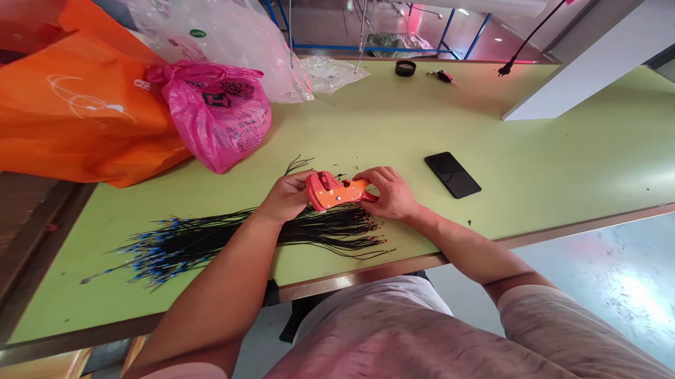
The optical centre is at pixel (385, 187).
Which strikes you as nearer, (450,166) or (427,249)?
(427,249)

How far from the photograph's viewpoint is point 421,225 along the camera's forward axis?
29.3 cm

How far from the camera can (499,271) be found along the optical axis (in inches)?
10.52

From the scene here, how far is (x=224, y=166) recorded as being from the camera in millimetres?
352

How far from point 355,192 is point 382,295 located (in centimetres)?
30.0

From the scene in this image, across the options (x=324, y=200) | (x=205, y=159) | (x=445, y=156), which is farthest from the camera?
(x=445, y=156)

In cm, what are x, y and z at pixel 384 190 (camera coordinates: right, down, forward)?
(-0.1, 0.7, 27.8)

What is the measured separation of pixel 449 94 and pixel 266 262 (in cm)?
82.5

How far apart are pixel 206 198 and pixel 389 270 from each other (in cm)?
55.5

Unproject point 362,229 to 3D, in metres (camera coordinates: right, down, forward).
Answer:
(-0.046, 0.111, 0.337)

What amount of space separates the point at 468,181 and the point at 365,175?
283 mm

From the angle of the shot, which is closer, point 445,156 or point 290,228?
point 290,228

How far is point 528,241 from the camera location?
37.5 centimetres

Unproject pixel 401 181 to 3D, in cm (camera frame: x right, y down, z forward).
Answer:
(2.9, -1.4, 30.3)

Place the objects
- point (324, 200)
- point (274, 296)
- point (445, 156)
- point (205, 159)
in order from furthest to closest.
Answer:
point (445, 156), point (205, 159), point (274, 296), point (324, 200)

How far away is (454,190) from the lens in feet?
1.35

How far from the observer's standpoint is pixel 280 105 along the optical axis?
487 mm

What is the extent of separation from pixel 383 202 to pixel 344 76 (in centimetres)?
62.4

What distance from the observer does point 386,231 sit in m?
0.34

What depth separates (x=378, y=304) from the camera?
301mm

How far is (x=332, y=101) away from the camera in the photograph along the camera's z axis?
1.685 ft

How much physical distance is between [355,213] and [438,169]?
9.98 inches
